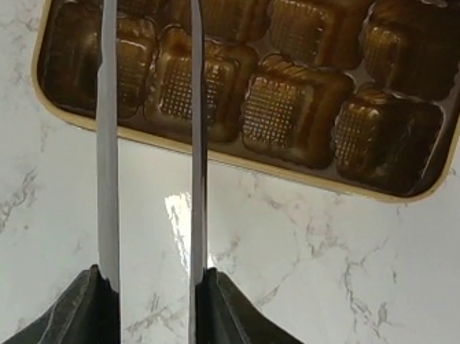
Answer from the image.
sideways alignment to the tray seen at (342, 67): right by 8 cm
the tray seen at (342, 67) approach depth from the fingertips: 12 cm
